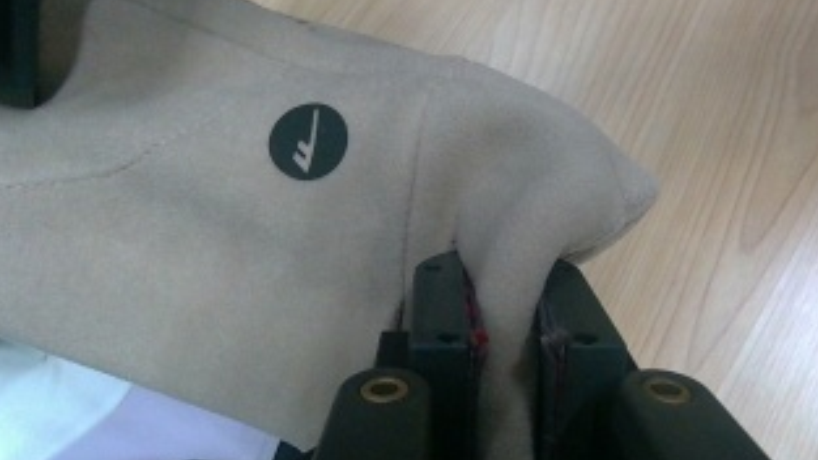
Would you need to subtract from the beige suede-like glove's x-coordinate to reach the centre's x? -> no
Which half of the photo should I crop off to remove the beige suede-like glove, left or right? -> left
